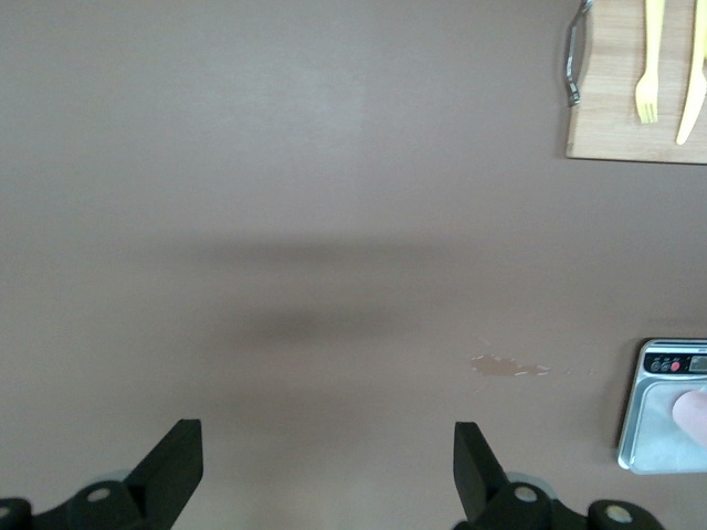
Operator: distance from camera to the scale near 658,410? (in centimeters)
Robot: Estimated at 58.8cm.
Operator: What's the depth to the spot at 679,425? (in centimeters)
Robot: Around 58.9cm.
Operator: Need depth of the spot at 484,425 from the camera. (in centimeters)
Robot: Somewhere near 60.1cm.
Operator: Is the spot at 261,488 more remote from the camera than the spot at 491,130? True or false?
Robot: true
